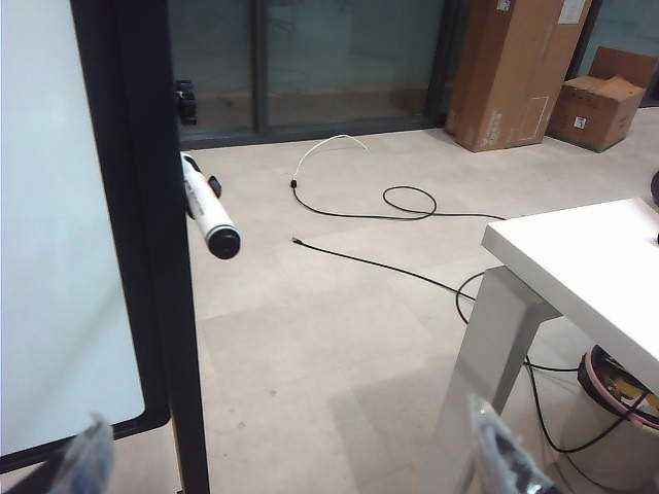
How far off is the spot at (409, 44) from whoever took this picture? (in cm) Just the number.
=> 250.6
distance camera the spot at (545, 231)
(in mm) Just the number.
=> 444
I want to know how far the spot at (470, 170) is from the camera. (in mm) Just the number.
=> 2385
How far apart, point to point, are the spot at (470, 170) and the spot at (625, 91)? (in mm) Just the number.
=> 1147
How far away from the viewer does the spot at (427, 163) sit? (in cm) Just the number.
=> 241.6
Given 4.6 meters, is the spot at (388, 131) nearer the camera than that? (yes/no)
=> yes
